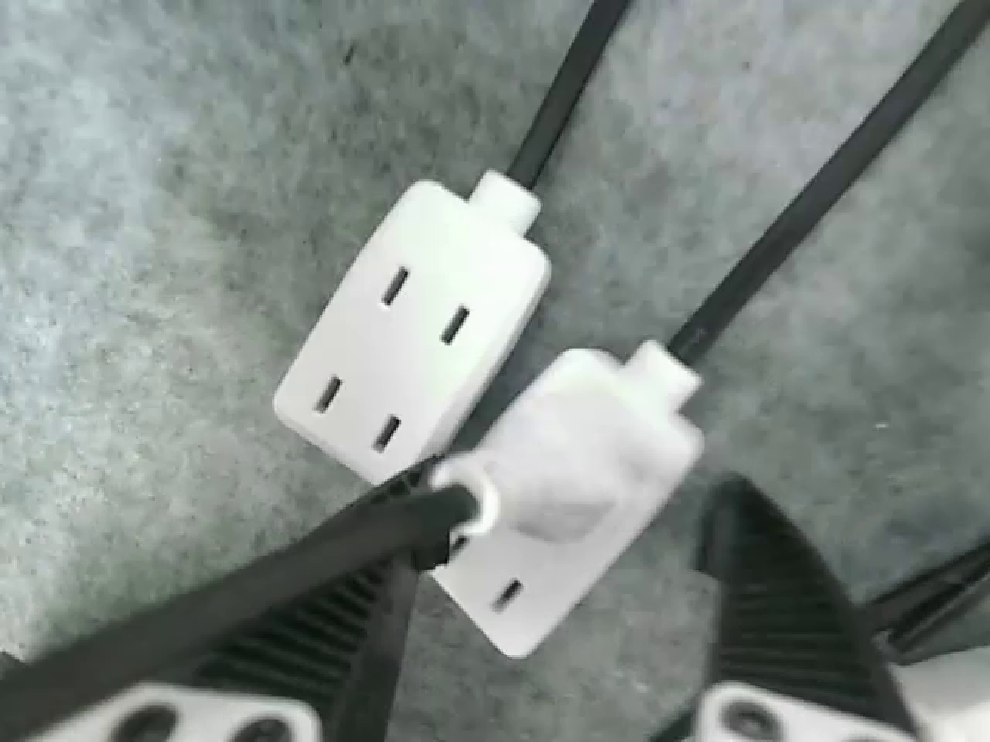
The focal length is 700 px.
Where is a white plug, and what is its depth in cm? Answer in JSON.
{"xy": [435, 302], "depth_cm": 11.4}
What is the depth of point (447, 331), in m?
0.114
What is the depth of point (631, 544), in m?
0.134
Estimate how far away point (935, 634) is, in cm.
12.4
